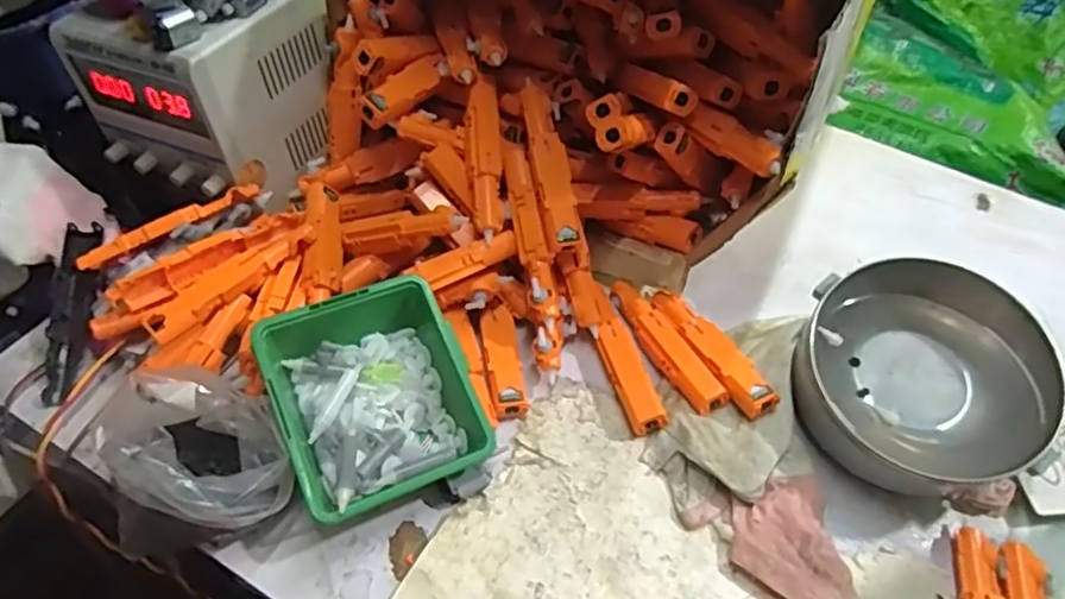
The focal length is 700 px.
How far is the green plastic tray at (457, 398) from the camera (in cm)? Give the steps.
Opposite edges: (332, 297), (409, 492)
Actual size ≈ 12.8 cm
Size in pixels = √((409 − 332)² + (492 − 297)²) = 210 px
Depth = focal length × actual size / size in pixels = 700 × 12.8 / 210 = 42.7 cm
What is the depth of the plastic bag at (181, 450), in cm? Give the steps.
Opposite edges: (97, 458), (289, 460)
Actual size ≈ 10.8 cm
Size in pixels = √((289 − 97)² + (460 − 458)²) = 192 px
Depth = focal length × actual size / size in pixels = 700 × 10.8 / 192 = 39.4 cm
